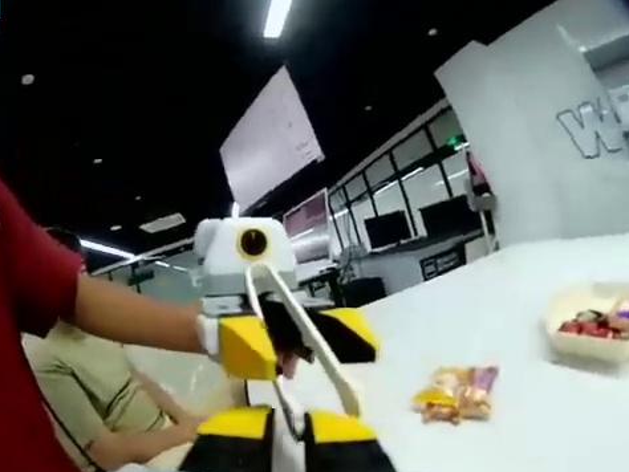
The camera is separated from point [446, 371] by 10.3in.
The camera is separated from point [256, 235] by 8.6in.
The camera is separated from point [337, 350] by 5.2in.
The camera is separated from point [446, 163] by 126.4in.
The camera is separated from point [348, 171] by 193.0in.
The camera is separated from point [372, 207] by 179.2in.
